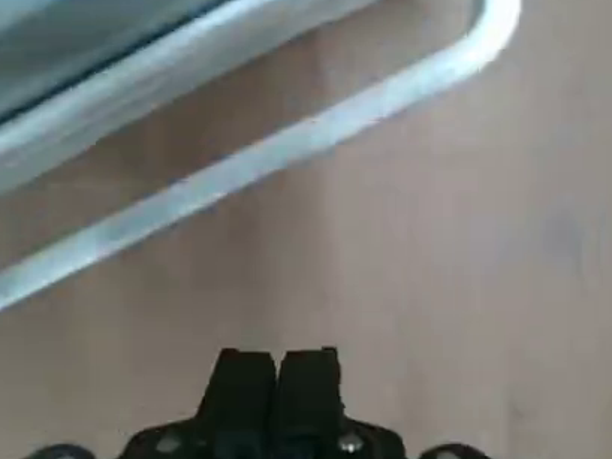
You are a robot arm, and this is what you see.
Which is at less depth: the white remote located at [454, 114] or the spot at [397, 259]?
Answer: I'd need a view that shows the white remote, and this one doesn't.
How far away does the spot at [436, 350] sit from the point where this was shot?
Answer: Roughly 399 millimetres.
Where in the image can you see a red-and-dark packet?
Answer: I can't find the red-and-dark packet in this picture.
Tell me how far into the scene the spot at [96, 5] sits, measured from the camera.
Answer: Roughly 83 millimetres.
